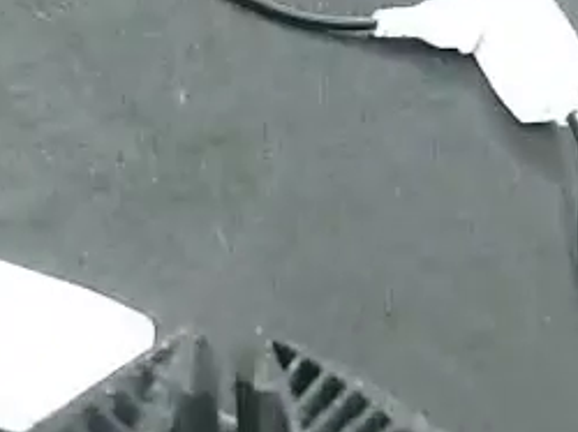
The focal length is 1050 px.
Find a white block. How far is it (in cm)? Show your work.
Position in the image: (17, 333)
Endpoints: (0, 431), (51, 278)
Size in pixels = √((51 - 0)² + (431 - 278)²) = 161 px
Real size ≈ 3.8 cm
Depth = focal length · real size / size in pixels = 1050 · 3.8 / 161 = 24.8 cm
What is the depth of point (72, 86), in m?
0.294
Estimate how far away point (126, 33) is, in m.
0.314
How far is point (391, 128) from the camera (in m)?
0.334
